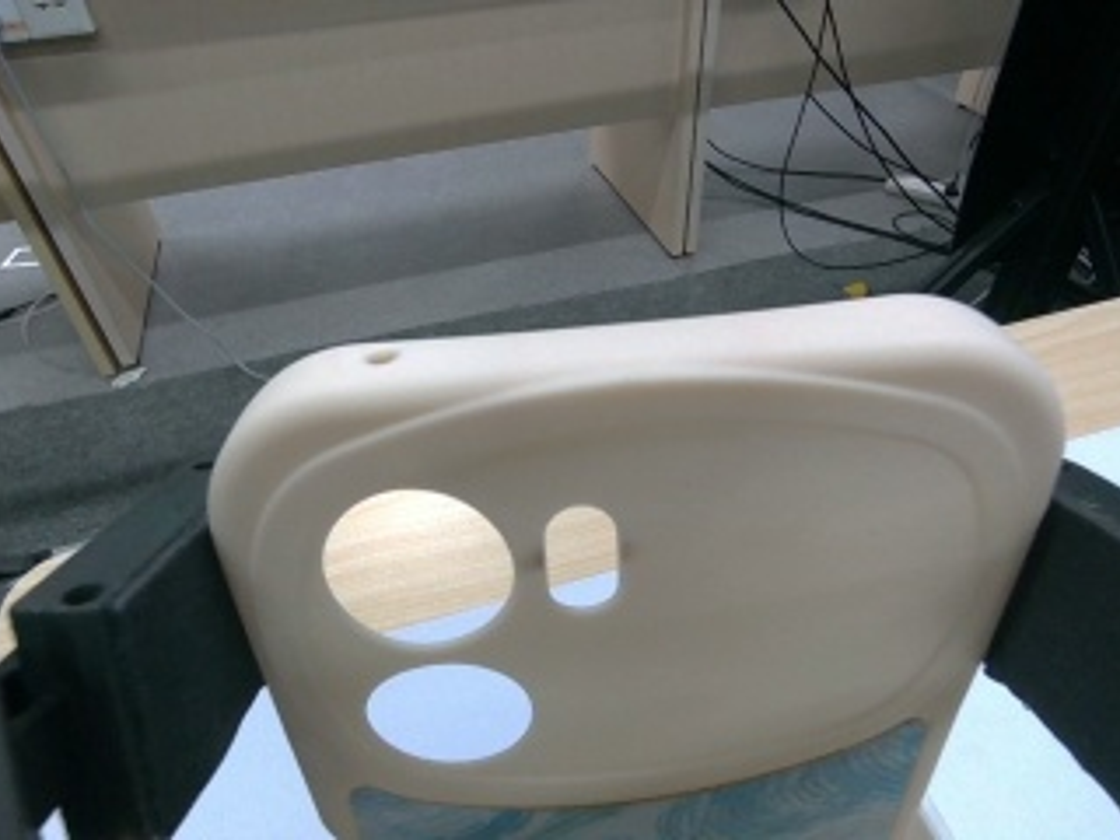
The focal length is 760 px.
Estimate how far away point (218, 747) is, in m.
0.077
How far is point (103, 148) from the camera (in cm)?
133.1
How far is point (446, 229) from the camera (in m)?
1.942
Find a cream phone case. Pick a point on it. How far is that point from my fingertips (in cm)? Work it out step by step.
Where the fingertips would meet: pixel (622, 471), depth ≈ 11.4 cm
Cream phone case: pixel (694, 509), depth ≈ 7.4 cm
Ahead = object depth - fingertip depth = 7.4 - 11.4 = -4.0 cm
Right of the fingertips ≈ 0.4 cm
Down from the fingertips ≈ 0.1 cm
Total distance = sqrt(ahead^2 + right^2 + down^2) = sqrt((-4.0)^2 + 0.4^2 + 0.1^2) = 4.0 cm
